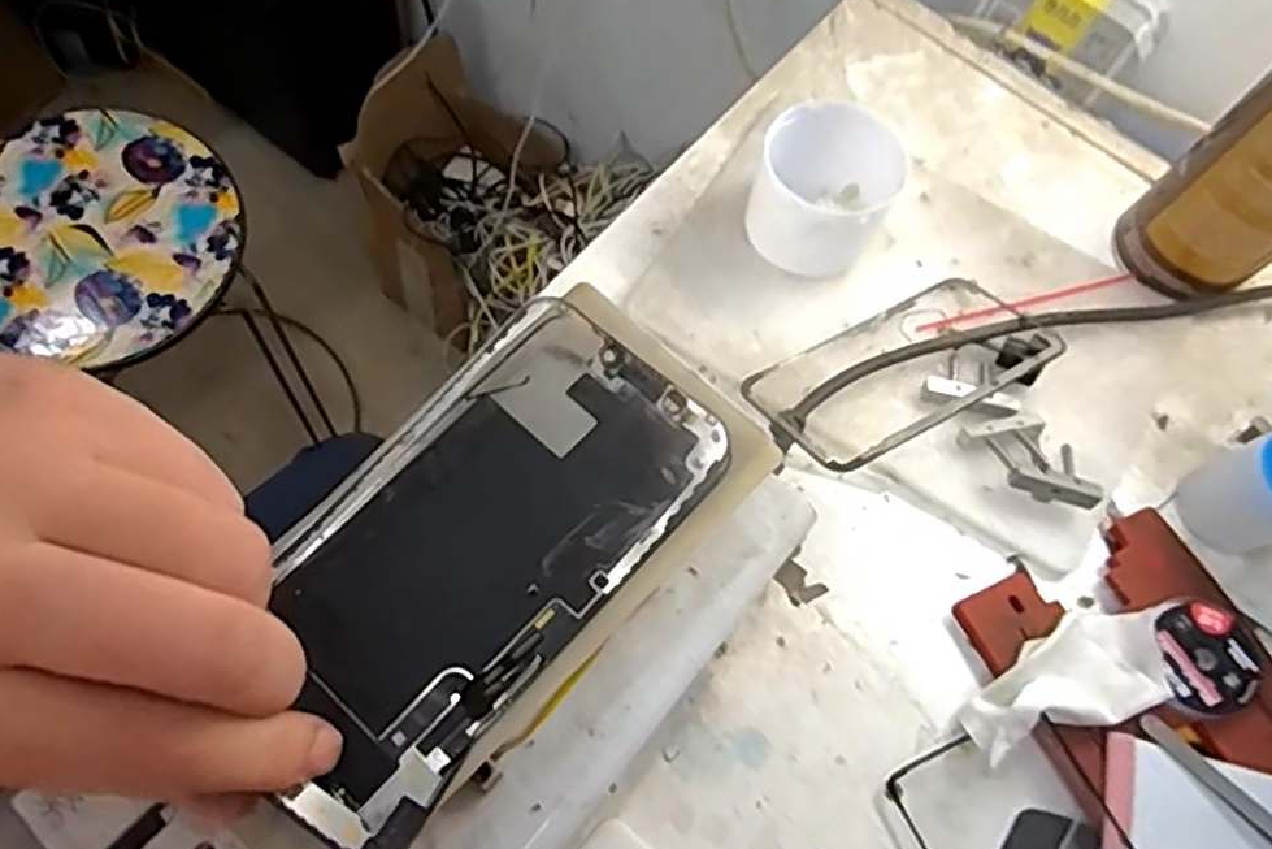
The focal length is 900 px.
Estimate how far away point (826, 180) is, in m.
0.407
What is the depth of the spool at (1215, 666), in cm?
38.1
